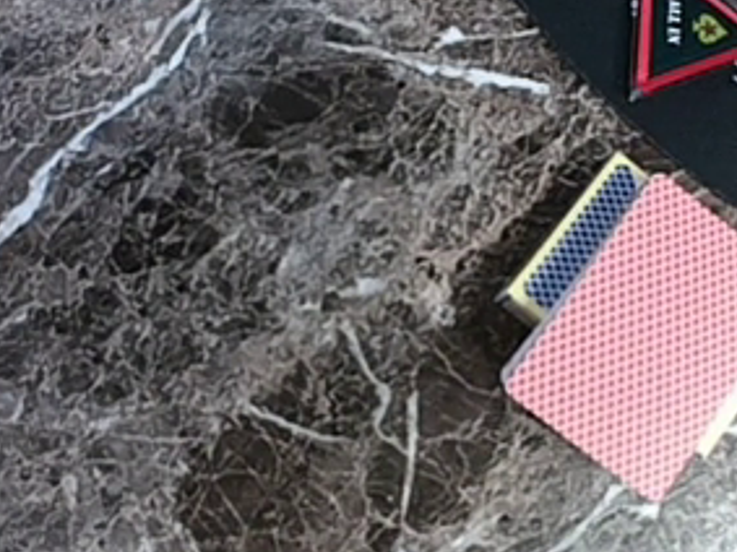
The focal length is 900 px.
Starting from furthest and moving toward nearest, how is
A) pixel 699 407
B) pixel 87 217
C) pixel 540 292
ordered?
pixel 87 217 → pixel 540 292 → pixel 699 407

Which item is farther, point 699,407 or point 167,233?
point 167,233

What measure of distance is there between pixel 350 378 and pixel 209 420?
0.167 feet

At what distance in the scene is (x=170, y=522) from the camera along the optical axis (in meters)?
0.300

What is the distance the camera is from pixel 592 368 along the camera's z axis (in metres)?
0.274

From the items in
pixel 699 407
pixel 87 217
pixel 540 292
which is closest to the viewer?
pixel 699 407

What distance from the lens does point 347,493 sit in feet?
0.993

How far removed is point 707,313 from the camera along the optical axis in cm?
27.7

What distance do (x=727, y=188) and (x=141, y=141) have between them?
0.219 meters

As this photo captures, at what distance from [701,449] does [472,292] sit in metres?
0.100

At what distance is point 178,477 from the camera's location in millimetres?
302

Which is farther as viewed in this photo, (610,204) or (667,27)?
(667,27)

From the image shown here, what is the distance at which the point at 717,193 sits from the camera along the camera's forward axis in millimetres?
317

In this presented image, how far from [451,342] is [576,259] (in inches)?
2.05

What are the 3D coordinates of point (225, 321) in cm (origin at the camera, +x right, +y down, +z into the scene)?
(-5.0, 1.6, 31.0)

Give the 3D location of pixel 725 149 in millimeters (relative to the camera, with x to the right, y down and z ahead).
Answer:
(135, -46, 318)

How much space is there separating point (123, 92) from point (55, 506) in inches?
6.07

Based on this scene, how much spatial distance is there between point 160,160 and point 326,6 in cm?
8.5

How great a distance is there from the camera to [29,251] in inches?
12.31

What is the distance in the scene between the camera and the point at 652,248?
0.915 ft

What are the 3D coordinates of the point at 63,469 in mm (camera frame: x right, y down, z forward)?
(-108, 70, 302)

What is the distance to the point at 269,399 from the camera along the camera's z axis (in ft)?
1.007
